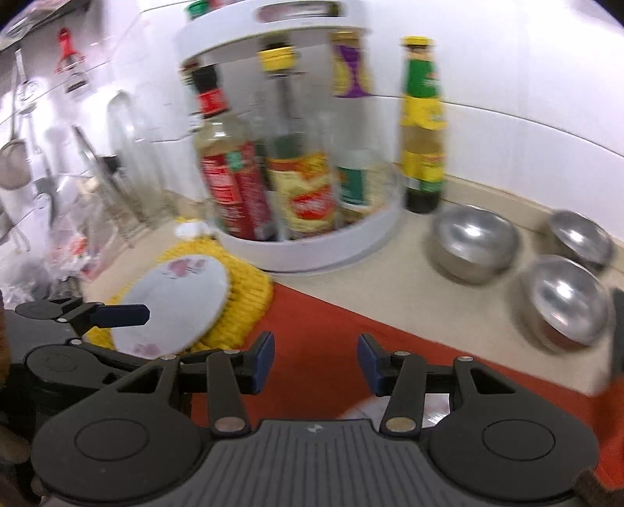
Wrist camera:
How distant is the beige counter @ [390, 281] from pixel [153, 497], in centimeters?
32.2 centimeters

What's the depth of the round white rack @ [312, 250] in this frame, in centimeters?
32.6 centimeters

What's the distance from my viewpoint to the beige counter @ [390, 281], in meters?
0.332 meters

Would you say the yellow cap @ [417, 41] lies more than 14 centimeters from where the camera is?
Yes

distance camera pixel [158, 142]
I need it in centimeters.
44.1 centimeters

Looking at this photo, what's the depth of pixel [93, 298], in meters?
0.394 meters

